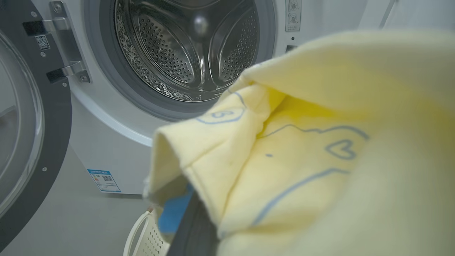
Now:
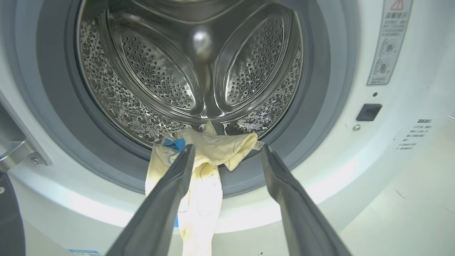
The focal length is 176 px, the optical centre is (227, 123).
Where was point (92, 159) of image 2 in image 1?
[119, 80]
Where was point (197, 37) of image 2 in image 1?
[196, 20]
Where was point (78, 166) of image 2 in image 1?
[110, 85]
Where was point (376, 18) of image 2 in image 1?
out of view
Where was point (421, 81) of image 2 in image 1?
[318, 27]
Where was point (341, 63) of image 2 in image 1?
[265, 15]
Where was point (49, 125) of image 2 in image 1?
[98, 51]
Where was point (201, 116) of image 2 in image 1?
[199, 89]
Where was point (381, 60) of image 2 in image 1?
[291, 14]
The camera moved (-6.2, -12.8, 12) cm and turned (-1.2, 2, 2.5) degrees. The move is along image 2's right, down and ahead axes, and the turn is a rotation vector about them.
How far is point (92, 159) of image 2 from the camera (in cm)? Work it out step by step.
Same point in image 1: (119, 80)
Lens distortion: small
With the camera's turn undone = (119, 80) rotated by (1.2, -2, -2.5) degrees = (108, 80)
Disparity in y = 80 - 159 = -79 px
Pixels from centre = 80 - 123 = -43 px
Depth = (focal length · move down - pixels from centre · move ahead) / disparity = (176 · (-12.8) - (-43) · 12) / (-79) = (-2252.8 - (-516)) / (-79) = -1736.8 / (-79) = 22.0 cm
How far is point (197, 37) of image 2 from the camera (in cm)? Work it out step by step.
Same point in image 1: (196, 20)
Lens distortion: small
With the camera's turn undone = (196, 20) rotated by (1.2, -2, -2.5) degrees = (185, 16)
Disparity in y = 16 - 37 = -21 px
Pixels from centre = 16 - 123 = -107 px
Depth = (focal length · move down - pixels from centre · move ahead) / disparity = (176 · (-12.8) - (-107) · 12) / (-21) = (-2252.8 - (-1284)) / (-21) = -968.8 / (-21) = 46.1 cm
